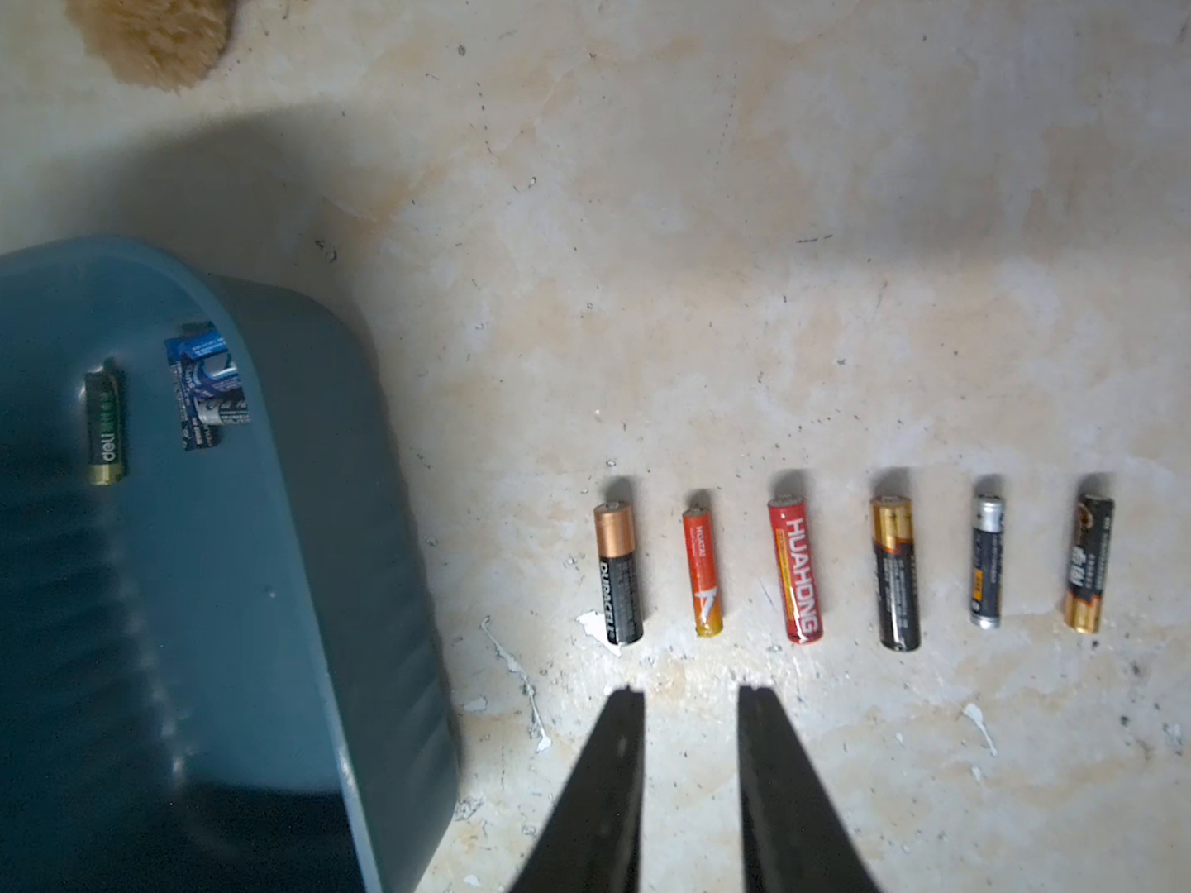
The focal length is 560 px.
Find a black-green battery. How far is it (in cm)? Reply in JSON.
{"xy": [101, 389], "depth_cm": 22.7}
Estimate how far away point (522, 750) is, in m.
0.229
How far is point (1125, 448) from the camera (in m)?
0.189
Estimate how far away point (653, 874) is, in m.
0.227
